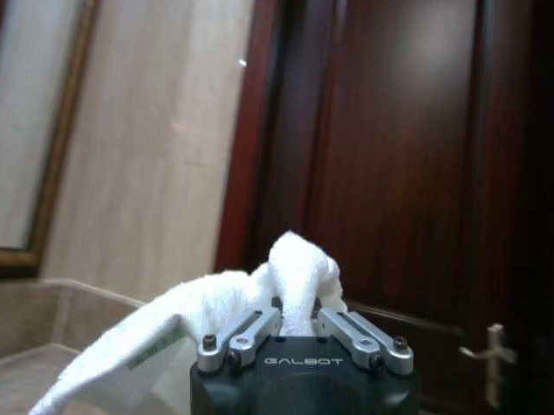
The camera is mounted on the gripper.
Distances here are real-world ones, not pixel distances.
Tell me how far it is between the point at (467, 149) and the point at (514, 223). I'd say 6.9 inches.
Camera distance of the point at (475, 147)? Looks like 28.8 inches.
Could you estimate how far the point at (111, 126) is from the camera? Close to 30.7 inches.
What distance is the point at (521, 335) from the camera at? Around 25.8 inches.
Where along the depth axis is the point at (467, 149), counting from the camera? Somewhere near 28.9 inches.
